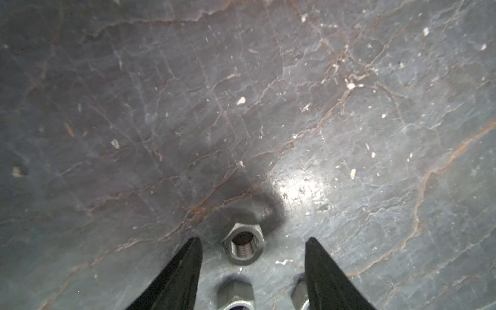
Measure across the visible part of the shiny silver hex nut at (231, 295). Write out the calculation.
True size ≈ 2.3 cm
Edges: (217, 295), (254, 295)
Apparent size = 254 - 217 = 37 px
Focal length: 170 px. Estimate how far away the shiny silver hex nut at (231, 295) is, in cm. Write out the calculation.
Distance from the camera = focal length × true size / apparent size = 170 × 2.3 / 37 = 10.6 cm
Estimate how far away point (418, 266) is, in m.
0.141
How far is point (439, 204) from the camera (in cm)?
13.7
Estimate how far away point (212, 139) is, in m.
0.101
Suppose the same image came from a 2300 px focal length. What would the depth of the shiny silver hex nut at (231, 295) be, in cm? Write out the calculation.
Distance from the camera = focal length × true size / apparent size = 2300 × 2.3 / 37 = 143.0 cm
